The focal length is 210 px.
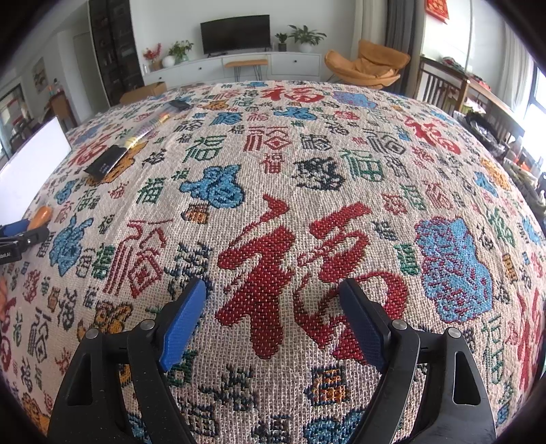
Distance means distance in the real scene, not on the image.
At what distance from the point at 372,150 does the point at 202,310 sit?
229 millimetres

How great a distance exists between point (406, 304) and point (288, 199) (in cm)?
11.4

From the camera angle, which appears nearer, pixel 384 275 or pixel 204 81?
pixel 384 275

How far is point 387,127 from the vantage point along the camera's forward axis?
0.824 ft

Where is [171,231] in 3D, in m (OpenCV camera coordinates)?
(-0.072, 0.004, 0.143)

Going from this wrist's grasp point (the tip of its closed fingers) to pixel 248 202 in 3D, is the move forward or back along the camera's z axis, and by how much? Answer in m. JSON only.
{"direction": "forward", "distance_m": 0.031}

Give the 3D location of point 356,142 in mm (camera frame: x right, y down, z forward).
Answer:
(101, -99, 219)

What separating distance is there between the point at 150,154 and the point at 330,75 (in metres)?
2.614

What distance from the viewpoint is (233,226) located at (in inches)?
5.72

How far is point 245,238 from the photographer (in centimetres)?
13.9

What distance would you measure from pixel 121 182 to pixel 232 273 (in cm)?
17.5

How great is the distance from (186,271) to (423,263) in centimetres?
16.3

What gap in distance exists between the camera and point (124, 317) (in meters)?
0.101

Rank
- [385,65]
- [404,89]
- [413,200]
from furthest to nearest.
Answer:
[404,89], [385,65], [413,200]

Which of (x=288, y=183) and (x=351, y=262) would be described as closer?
(x=351, y=262)

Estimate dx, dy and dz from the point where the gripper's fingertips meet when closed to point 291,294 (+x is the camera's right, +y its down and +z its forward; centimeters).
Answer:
(1.1, 0.2, -1.4)

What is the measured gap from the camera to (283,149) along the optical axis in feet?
0.672

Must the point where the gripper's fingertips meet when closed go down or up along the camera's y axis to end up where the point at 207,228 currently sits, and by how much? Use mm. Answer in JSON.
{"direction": "up", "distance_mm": 35}

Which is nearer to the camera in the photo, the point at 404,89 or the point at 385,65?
the point at 385,65

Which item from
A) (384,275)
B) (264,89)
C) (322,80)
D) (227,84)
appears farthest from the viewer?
(322,80)

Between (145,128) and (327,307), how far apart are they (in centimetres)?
31.5

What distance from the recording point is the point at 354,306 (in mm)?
88

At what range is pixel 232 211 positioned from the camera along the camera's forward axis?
0.509ft

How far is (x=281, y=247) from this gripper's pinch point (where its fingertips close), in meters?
0.024

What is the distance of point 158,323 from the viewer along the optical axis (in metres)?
0.069

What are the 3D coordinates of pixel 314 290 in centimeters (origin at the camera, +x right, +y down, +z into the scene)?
(2.6, 3.7, 11.6)

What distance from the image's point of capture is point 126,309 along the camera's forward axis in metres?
0.105
